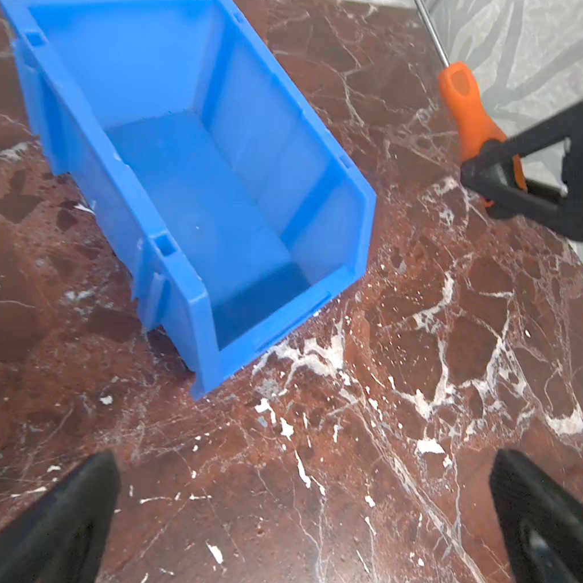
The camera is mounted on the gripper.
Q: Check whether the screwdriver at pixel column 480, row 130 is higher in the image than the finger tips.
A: yes
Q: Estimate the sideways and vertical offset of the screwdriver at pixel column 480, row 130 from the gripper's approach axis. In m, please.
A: right: 0.118 metres, up: 0.044 metres
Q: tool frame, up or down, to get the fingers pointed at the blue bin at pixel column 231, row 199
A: down
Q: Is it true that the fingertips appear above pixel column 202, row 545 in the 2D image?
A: yes
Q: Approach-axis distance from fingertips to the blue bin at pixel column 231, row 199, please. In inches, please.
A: approximately 11.1 inches
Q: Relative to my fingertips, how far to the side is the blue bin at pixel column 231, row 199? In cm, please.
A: left: 6.3 centimetres
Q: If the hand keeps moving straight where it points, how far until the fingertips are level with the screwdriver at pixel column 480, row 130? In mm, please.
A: approximately 195 millimetres
